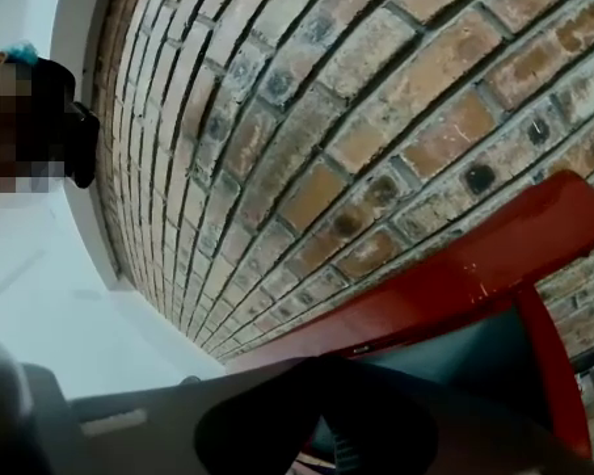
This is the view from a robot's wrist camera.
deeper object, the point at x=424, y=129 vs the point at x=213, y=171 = point at x=213, y=171
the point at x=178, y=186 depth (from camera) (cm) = 39
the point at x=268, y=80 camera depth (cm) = 22
